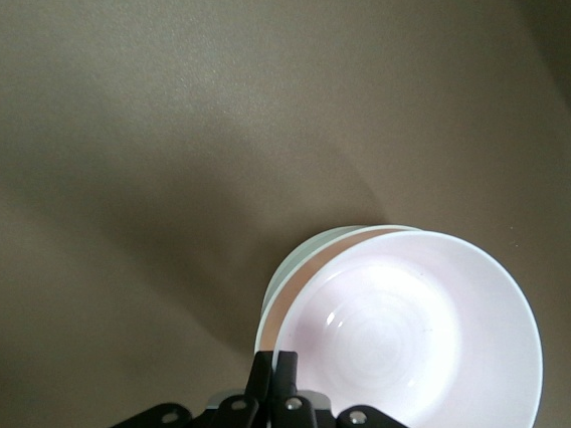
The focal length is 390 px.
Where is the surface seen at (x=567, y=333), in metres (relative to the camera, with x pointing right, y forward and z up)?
(0.200, 0.264, -0.084)

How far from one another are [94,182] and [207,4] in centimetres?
9.3

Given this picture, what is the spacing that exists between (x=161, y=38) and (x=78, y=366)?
0.162 meters

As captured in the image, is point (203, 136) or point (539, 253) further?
point (539, 253)

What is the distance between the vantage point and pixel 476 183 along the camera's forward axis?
22.4 cm

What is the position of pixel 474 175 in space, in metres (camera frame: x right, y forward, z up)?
(0.110, 0.222, 0.022)

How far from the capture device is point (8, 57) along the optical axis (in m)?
0.161

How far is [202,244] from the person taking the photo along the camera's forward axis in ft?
0.644

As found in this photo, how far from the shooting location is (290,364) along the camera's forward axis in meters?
0.147

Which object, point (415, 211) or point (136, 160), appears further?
point (415, 211)

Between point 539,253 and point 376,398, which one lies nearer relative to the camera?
point 376,398

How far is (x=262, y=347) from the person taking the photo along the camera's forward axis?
6.33 inches

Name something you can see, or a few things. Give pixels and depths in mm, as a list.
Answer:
- white bowl [295,265]: 185 mm

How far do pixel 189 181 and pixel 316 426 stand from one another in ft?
0.406

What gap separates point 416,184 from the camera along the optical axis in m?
0.215

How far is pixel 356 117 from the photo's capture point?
7.82 inches

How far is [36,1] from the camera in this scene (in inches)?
6.25

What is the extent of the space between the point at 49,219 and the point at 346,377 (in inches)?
6.32
